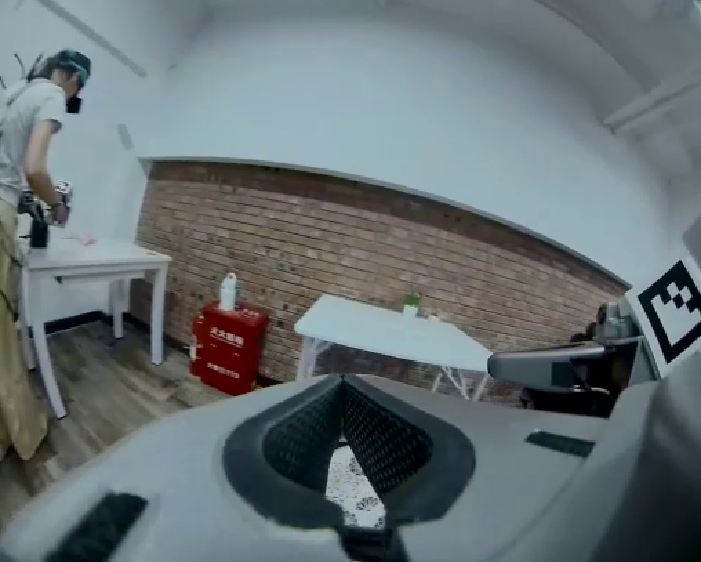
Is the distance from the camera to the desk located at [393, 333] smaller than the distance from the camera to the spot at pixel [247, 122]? yes
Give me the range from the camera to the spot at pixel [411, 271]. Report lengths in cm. Estimated at 118.7 centimeters.
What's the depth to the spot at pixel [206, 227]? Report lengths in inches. About 46.7 inches.
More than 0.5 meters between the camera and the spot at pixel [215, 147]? yes
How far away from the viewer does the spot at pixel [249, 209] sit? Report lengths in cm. Maybe 117.3 centimeters.
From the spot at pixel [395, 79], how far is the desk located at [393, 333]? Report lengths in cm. Best guess: 142.2 centimeters.
